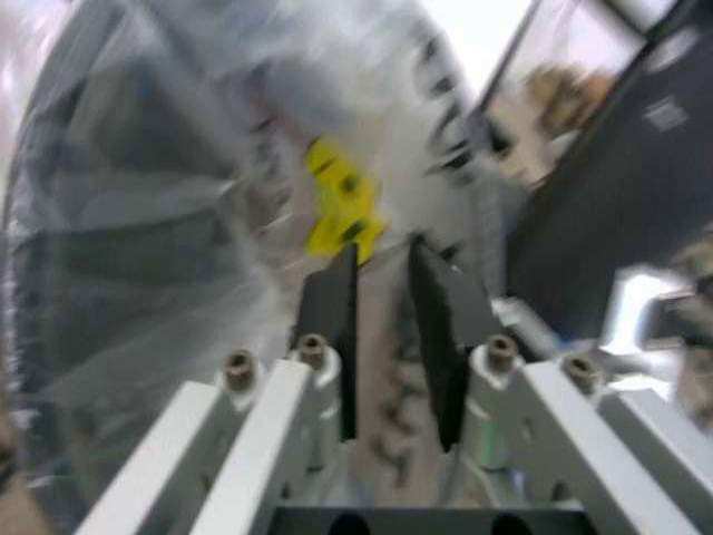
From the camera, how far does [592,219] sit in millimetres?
609

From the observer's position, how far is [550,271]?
0.66 m

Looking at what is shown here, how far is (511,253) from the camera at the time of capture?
724mm

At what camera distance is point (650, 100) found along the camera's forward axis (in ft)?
1.85

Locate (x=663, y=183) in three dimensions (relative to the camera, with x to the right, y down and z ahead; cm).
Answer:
(46.9, -10.0, 55.3)

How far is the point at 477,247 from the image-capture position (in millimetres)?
243

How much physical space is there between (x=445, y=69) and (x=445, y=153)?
0.04m

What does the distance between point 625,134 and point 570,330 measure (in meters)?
0.26

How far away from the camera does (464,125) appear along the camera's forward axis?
0.728ft

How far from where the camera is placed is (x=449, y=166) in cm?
23.4

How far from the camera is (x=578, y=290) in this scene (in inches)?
24.99

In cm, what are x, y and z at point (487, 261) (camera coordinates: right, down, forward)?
(8.7, -0.5, 24.1)

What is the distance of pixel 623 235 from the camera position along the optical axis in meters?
0.59

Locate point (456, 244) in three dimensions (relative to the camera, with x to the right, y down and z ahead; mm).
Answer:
(69, -13, 250)
